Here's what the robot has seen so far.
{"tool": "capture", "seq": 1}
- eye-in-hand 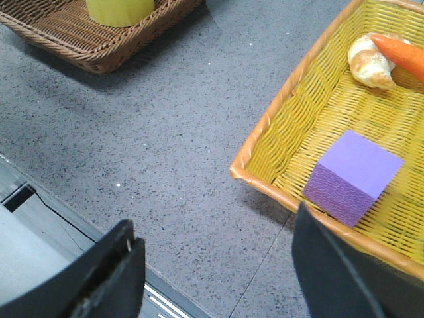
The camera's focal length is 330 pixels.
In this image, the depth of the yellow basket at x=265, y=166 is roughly 34.5 cm.
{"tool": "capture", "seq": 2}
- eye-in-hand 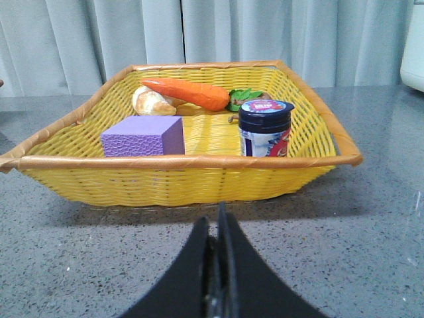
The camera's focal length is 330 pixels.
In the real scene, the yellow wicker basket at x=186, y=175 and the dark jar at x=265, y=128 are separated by 8.0 cm, point to point.
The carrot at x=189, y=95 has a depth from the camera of 50.9 cm.
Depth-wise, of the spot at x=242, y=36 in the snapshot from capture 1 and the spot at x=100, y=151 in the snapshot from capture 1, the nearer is the spot at x=100, y=151 in the snapshot from capture 1.
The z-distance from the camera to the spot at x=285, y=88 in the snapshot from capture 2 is 49.0 cm.
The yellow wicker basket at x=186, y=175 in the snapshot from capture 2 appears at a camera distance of 25.9 cm.
